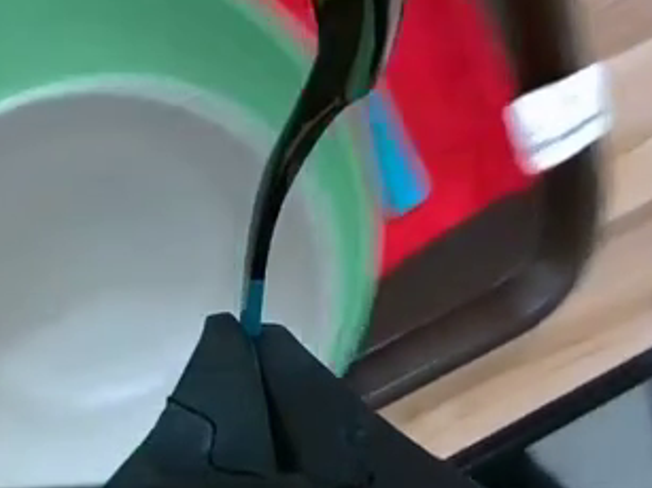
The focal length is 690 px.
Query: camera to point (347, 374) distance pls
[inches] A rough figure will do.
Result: About 14in
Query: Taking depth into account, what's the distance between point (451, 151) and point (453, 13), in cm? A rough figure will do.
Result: About 6cm
